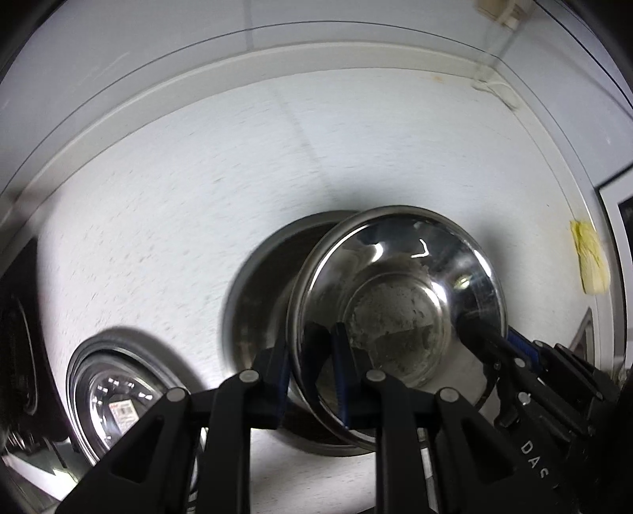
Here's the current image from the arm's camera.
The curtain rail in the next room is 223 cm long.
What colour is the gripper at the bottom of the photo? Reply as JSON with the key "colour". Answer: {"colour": "black"}
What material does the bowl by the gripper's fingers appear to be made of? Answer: Shiny metal, likely stainless steel
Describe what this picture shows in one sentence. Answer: A black gripper reaches over a white counter holding shiny metal bowls, with a pale yellow-green leafy item near the wall on the right.
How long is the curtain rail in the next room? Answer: 223 cm
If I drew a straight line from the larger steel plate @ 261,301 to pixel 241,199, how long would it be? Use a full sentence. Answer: Going straight from the larger steel plate @ 261,301 to pixel 241,199 covers 11.3 cm.
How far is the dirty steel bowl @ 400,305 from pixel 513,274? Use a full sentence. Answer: As the crow flies, the dirty steel bowl @ 400,305 to pixel 513,274 is 22.3 cm.
